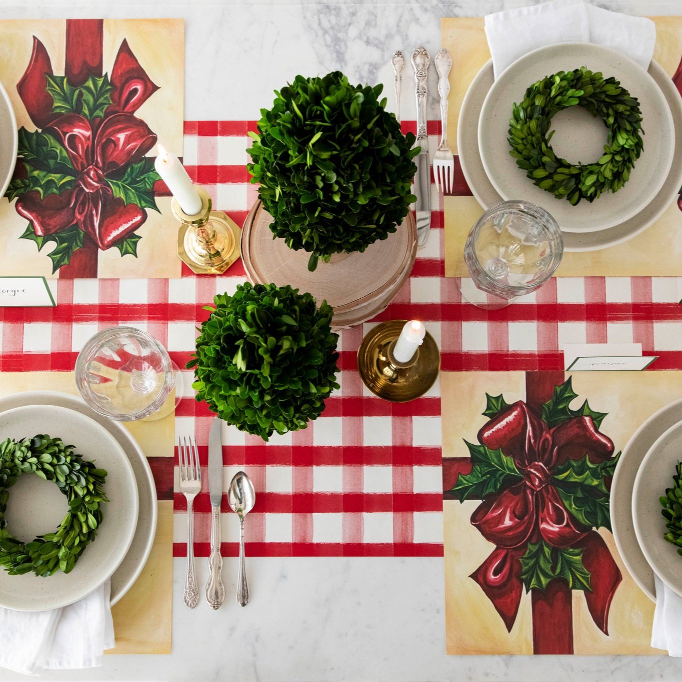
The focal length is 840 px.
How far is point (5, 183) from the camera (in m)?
0.998
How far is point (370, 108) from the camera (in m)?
0.756
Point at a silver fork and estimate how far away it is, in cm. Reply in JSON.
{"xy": [190, 496], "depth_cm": 98.4}
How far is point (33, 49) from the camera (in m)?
1.032
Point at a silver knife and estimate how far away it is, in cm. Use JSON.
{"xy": [424, 144], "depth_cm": 100.2}
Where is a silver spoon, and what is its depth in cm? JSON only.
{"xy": [241, 508], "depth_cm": 98.0}
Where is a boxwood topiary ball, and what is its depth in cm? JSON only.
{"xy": [332, 166], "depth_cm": 75.2}
